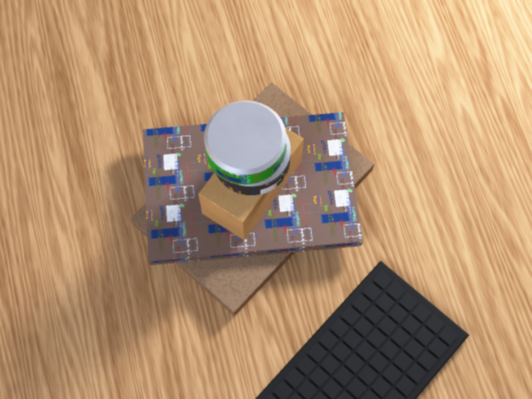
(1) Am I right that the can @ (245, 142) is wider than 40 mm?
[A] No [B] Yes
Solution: [B] Yes
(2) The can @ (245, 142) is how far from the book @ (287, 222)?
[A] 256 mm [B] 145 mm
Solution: [B] 145 mm
